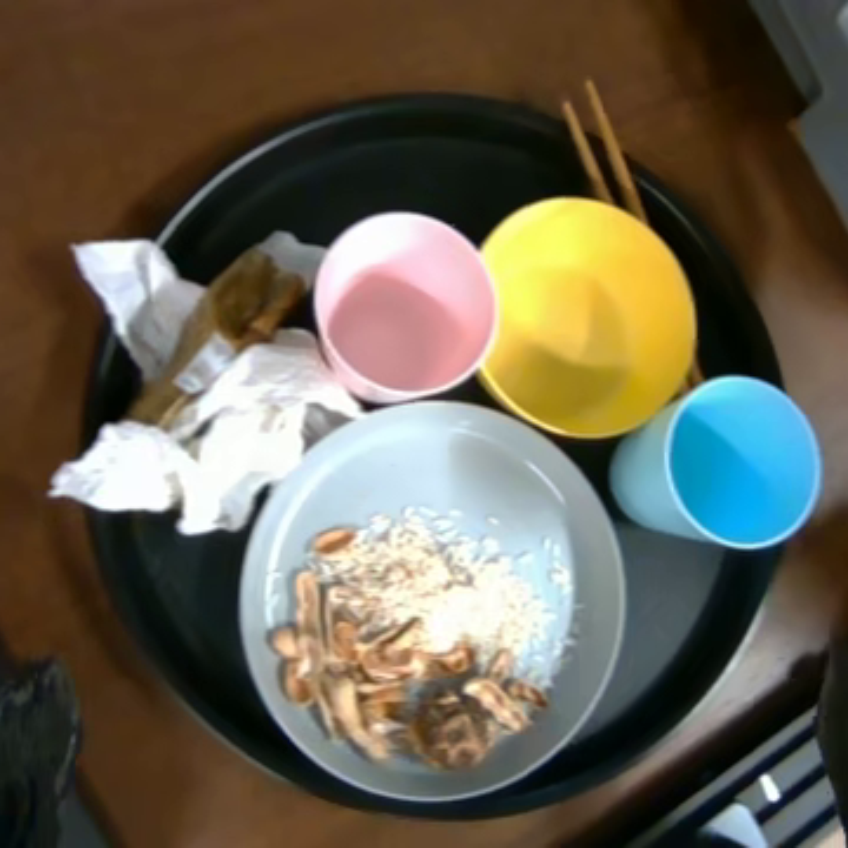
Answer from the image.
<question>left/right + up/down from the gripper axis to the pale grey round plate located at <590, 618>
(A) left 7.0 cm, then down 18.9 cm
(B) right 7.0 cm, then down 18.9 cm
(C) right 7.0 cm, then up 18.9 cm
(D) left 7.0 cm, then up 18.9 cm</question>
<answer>(B) right 7.0 cm, then down 18.9 cm</answer>
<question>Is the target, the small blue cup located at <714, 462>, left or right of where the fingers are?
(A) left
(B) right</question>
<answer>(B) right</answer>
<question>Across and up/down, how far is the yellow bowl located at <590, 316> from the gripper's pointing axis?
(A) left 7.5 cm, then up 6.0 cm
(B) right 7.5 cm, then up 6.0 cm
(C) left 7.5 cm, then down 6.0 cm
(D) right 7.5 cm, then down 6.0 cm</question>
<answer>(D) right 7.5 cm, then down 6.0 cm</answer>
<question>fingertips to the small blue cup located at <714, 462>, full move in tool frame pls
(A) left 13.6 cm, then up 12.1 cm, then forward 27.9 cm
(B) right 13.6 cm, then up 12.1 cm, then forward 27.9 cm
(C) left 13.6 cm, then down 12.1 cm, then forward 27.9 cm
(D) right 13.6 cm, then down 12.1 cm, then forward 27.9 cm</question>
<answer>(D) right 13.6 cm, then down 12.1 cm, then forward 27.9 cm</answer>
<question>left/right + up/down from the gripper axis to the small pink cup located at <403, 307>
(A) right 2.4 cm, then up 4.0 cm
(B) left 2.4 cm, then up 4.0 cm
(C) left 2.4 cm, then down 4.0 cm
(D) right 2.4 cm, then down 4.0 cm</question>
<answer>(C) left 2.4 cm, then down 4.0 cm</answer>
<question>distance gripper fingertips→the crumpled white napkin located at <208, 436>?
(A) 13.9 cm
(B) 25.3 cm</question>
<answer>(B) 25.3 cm</answer>
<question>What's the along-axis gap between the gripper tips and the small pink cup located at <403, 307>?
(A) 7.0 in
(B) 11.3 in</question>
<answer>(B) 11.3 in</answer>
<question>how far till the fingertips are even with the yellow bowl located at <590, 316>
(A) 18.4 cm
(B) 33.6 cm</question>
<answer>(B) 33.6 cm</answer>
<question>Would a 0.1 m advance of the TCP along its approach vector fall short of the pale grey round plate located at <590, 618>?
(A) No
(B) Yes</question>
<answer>(B) Yes</answer>
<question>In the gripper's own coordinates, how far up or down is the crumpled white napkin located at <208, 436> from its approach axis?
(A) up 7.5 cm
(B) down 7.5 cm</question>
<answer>(B) down 7.5 cm</answer>
